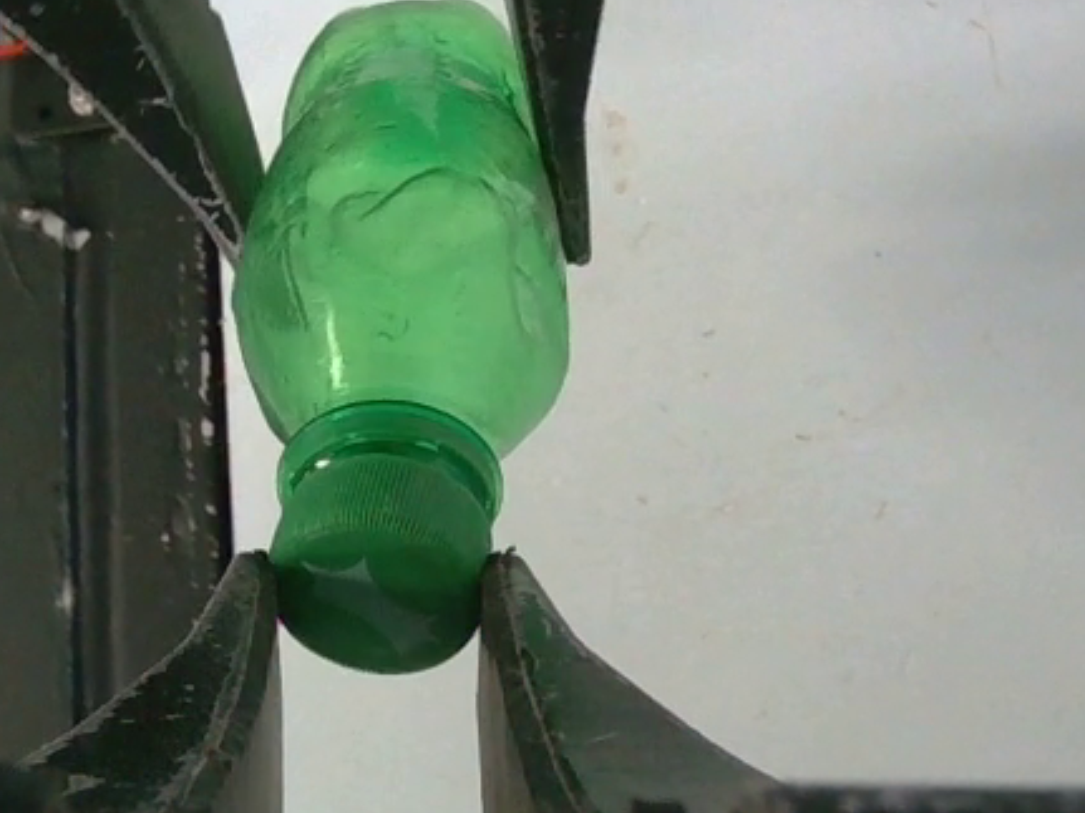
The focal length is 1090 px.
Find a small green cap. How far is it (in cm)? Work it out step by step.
Pixel: (381, 542)
Edge pixels: (369, 671), (388, 453)
Size in pixels = √((388 - 369)² + (671 - 453)²) = 219 px
Real size ≈ 2.8 cm
Distance from the camera = focal length × real size / size in pixels = 1090 × 2.8 / 219 = 13.9 cm
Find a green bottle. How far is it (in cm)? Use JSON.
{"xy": [404, 310], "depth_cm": 16.4}
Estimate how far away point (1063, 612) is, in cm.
37.5
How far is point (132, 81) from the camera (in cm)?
17.9
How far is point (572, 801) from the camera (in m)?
0.067
